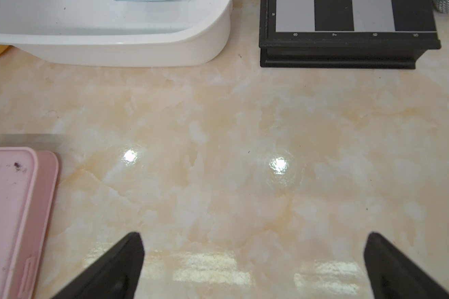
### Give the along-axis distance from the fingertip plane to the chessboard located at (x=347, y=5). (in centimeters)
About 17.9 centimeters, forward only.

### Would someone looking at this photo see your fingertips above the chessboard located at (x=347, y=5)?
No.

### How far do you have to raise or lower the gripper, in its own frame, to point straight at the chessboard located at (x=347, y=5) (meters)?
It's 0.082 meters up in the gripper's frame.

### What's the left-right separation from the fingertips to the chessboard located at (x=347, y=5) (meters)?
Looks like 0.086 meters right.

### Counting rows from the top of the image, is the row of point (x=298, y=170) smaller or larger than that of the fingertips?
The row number is smaller for point (x=298, y=170).

